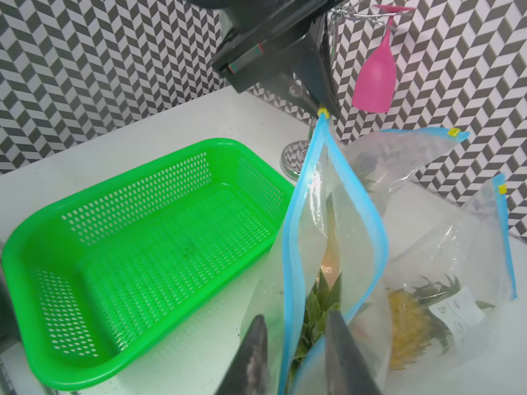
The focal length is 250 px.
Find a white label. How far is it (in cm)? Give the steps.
Pixel: (458, 311)
Opposite edges: (448, 297), (472, 328)
Apparent span = √((472 − 448)² + (328 − 297)²) = 39 px
Physical span ≈ 4.9 cm
Distance = focal length × physical span / apparent span = 250 × 4.9 / 39 = 31.4 cm
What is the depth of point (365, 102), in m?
0.513
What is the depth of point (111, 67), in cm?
62.0
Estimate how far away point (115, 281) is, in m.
0.398
